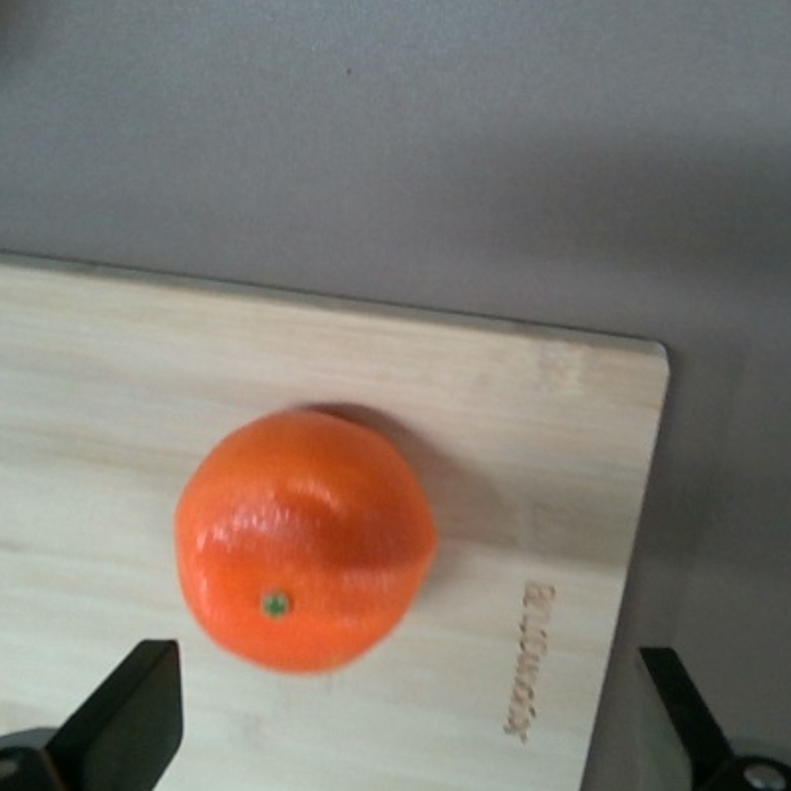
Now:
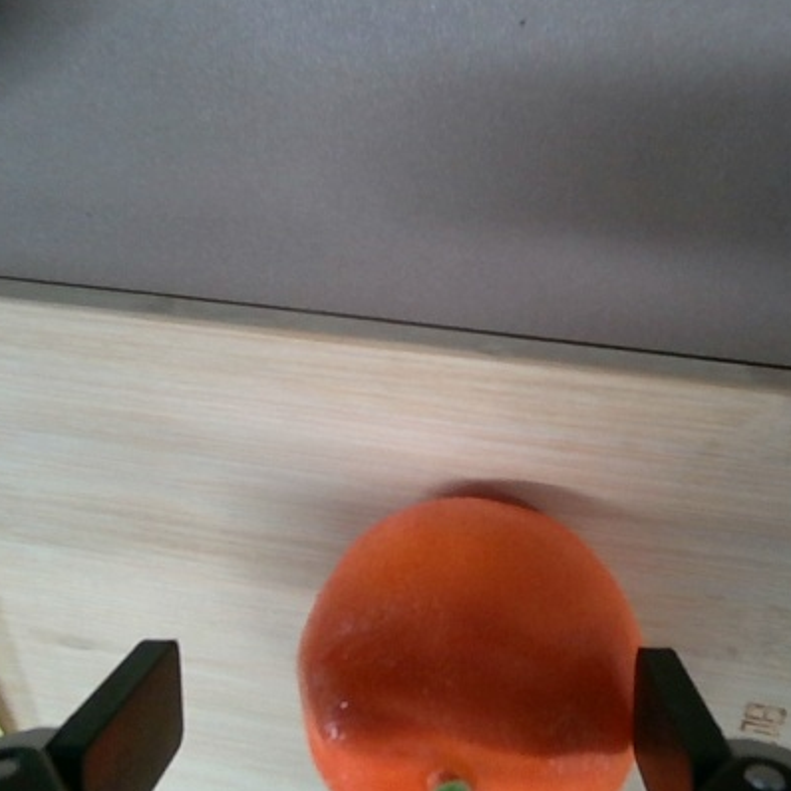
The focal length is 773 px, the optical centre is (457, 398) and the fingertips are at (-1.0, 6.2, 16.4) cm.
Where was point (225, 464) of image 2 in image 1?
[132, 392]
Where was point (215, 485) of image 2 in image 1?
[124, 410]
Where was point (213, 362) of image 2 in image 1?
[124, 311]
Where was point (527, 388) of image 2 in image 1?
[352, 332]
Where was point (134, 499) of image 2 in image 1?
[60, 422]
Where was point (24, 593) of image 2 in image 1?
out of view
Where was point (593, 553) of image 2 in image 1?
[396, 453]
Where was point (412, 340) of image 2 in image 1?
[270, 297]
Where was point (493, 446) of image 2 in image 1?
[330, 377]
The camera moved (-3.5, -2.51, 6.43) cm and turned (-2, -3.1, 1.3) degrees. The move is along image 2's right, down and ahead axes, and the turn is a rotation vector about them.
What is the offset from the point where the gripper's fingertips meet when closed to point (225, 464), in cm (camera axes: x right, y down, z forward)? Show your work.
Match in image 1: (132, 392)
Lens distortion: small
Corrected for the turn = (132, 392) rotated by (2, 3.1, -1.3) degrees = (180, 372)
Parallax in y = 372 − 464 = -92 px
Pixels from centre = 372 − 398 = -26 px
Depth = (focal length × move down − pixels from centre × move ahead) ÷ parallax = (773 × (-2.51) − (-26) × 6.43) ÷ (-92) = (-1940.23 − (-167.18)) ÷ (-92) = -1773.05 ÷ (-92) = 19.3 cm
Right of the camera = (x − centre x) × depth ÷ focal length = (225 − 457) × 19.3 ÷ 773 = -5.8 cm
Down from the camera = (y − centre y) × depth ÷ focal length = (464 − 398) × 19.3 ÷ 773 = 1.6 cm
Offset = (right, down, depth) − fingertips = (-5.8, 1.6, 19.3) − (-1.0, 6.2, 16.4) = (-4.8, -4.6, 2.9) cm
Between the fingers? no
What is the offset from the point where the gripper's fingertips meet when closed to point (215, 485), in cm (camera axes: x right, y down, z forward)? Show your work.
Match in image 1: (124, 410)
Lens distortion: small
Corrected for the turn = (124, 410) rotated by (2, 3.1, -1.3) degrees = (173, 390)
Parallax in y = 390 − 485 = -95 px
Pixels from centre = 390 − 398 = -8 px
Depth = (focal length × move down − pixels from centre × move ahead) ÷ parallax = (773 × (-2.51) − (-8) × 6.43) ÷ (-95) = (-1940.23 − (-51.44)) ÷ (-95) = -1888.79 ÷ (-95) = 19.9 cm
Right of the camera = (x − centre x) × depth ÷ focal length = (215 − 457) × 19.9 ÷ 773 = -6.2 cm
Down from the camera = (y − centre y) × depth ÷ focal length = (485 − 398) × 19.9 ÷ 773 = 2.2 cm
Offset = (right, down, depth) − fingertips = (-6.2, 2.2, 19.9) − (-1.0, 6.2, 16.4) = (-5.2, -4.0, 3.5) cm
Between the fingers? no
